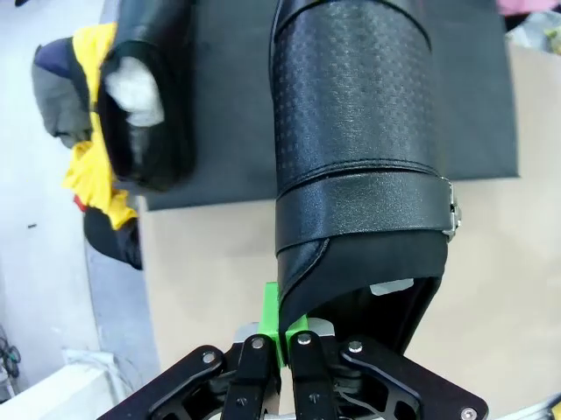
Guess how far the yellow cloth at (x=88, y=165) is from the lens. The yellow cloth at (x=88, y=165) sits about 75.8 centimetres away.
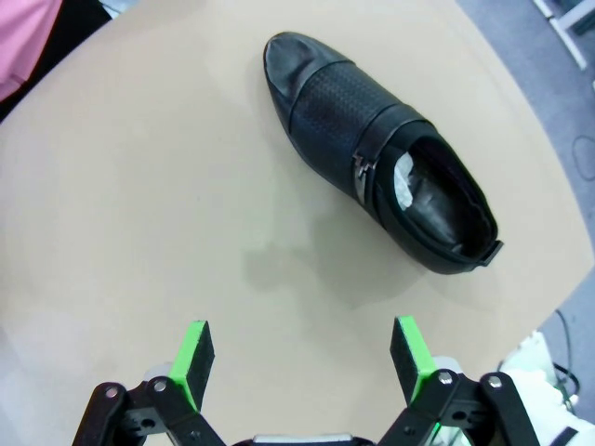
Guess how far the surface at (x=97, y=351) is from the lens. The surface at (x=97, y=351) sits about 31.8 centimetres away.
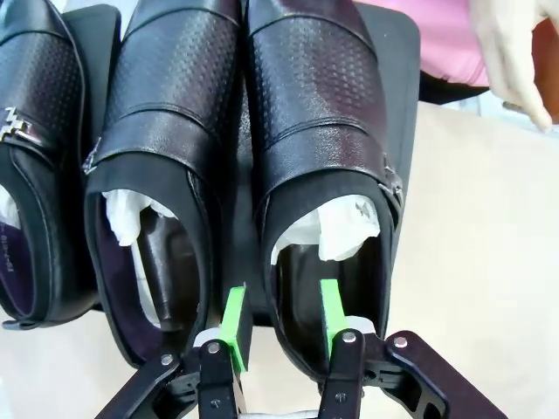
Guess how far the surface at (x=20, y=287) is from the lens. The surface at (x=20, y=287) sits about 16.5 centimetres away.
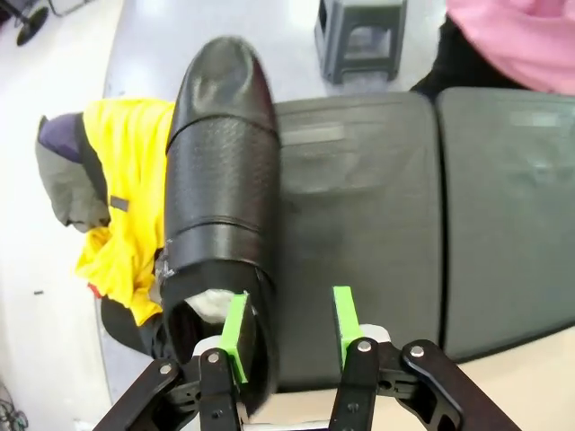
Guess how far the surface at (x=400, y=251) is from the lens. The surface at (x=400, y=251) sits about 25.4 centimetres away.
